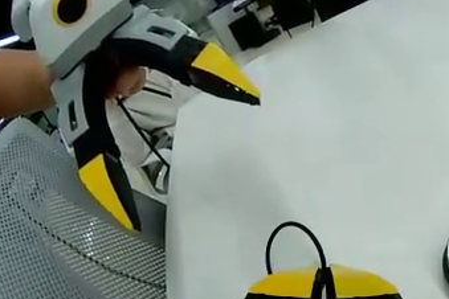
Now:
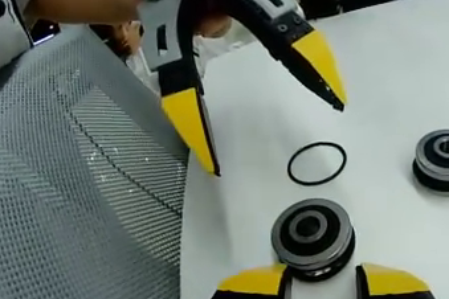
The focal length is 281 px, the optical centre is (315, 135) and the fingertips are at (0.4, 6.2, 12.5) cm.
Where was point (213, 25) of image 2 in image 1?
[129, 80]
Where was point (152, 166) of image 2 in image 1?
[127, 248]
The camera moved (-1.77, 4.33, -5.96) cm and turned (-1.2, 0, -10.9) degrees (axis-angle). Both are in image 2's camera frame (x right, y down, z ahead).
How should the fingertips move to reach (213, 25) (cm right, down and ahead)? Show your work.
In image 1: (129, 80)
Lens distortion: too large to triangulate
Depth by eye: about 20.3 cm
Right of the camera: about -8.1 cm
Down from the camera: about -8.8 cm
From the fingertips = (right, down, depth) - fingertips = (-8.1, -8.8, 20.3) - (0.4, 6.2, 12.5) = (-8.5, -15.0, 7.8) cm
Between the fingers? no
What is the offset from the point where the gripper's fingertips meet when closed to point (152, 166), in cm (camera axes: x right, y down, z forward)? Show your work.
In image 1: (127, 248)
Lens distortion: too large to triangulate
Depth by eye: about 24.1 cm
Right of the camera: about -15.9 cm
Down from the camera: about 3.0 cm
From the fingertips = (right, down, depth) - fingertips = (-15.9, 3.0, 24.1) - (0.4, 6.2, 12.5) = (-16.3, -3.2, 11.6) cm
Between the fingers? no
